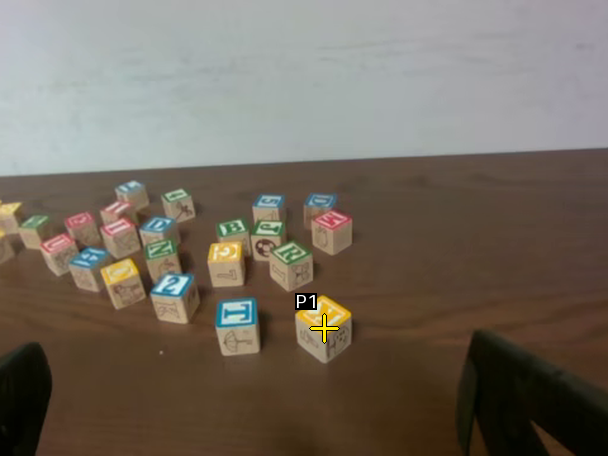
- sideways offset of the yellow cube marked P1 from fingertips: 52mm right
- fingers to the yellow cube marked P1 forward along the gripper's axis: 159mm
